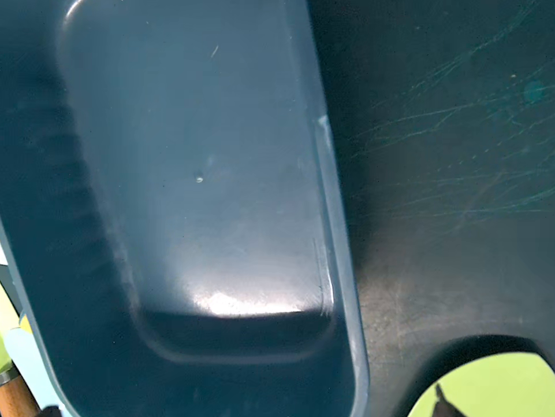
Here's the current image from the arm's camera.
Which one is deeper in the image, the surface at (x=252, y=67) or the surface at (x=313, y=336)? Answer: the surface at (x=313, y=336)
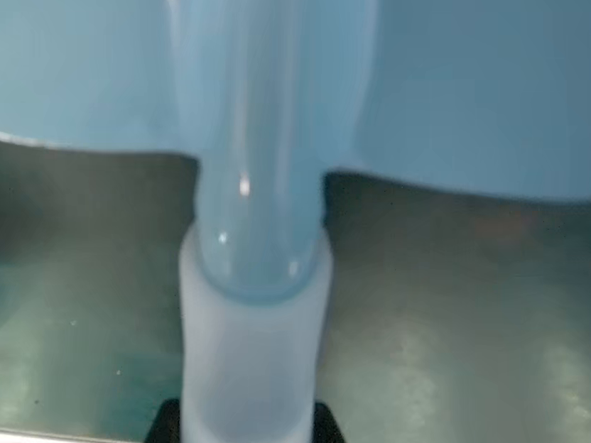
Which one is deeper in the image, the surface at (x=135, y=402) or the surface at (x=18, y=213)? Answer: the surface at (x=135, y=402)
